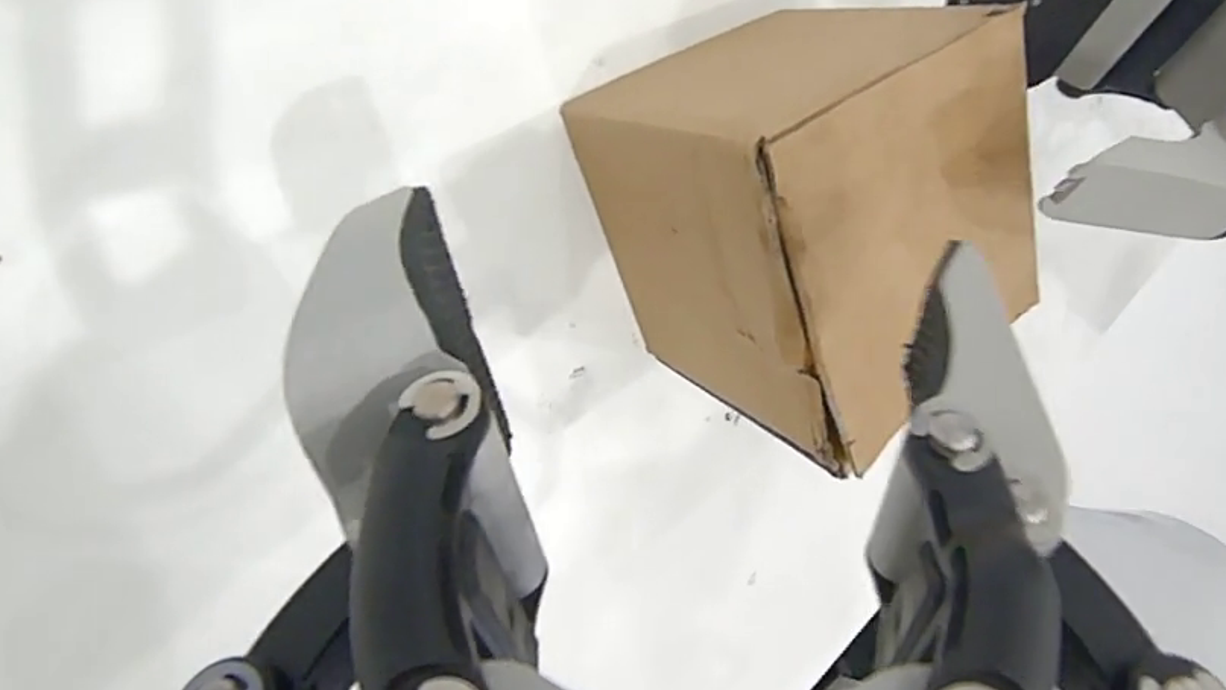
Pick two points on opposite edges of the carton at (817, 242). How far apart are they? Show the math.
True size ≈ 11.0 cm
Endpoints: (633, 312), (1030, 162)
Size in the image = √((1030 − 633)² + (312 − 162)²) = 424 px
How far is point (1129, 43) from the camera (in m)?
0.196
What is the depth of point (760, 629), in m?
0.291
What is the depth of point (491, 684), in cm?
6.4
